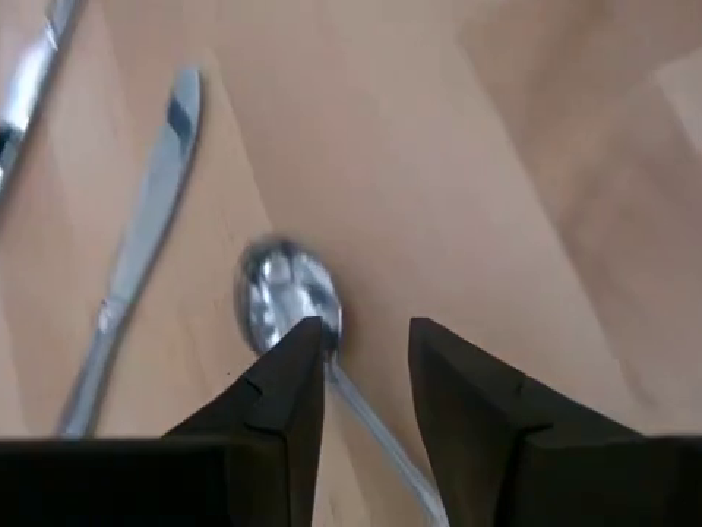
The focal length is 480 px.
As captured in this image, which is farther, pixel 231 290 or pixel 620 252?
pixel 231 290

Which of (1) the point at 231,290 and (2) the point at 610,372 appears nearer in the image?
(2) the point at 610,372

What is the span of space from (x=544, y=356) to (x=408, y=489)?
0.063m

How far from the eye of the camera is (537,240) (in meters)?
0.162

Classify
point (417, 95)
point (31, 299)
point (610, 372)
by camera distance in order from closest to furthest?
1. point (610, 372)
2. point (417, 95)
3. point (31, 299)

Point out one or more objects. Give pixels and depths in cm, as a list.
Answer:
- knife (141, 220): 19.9 cm

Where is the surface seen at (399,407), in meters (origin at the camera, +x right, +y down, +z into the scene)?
(0.016, 0.049, 0.164)

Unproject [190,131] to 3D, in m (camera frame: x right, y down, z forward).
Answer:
(-0.068, -0.056, 0.198)

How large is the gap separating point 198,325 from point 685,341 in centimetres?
16.6

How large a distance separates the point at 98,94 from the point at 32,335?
0.116 meters

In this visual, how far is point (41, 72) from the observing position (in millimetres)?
223

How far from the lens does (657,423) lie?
0.482ft

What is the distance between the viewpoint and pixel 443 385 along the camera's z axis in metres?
0.083

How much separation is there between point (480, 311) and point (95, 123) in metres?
0.189

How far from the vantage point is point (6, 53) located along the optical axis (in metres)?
0.235

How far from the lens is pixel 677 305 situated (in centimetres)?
15.0

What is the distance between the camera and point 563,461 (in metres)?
0.052

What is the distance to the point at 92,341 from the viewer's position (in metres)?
0.196
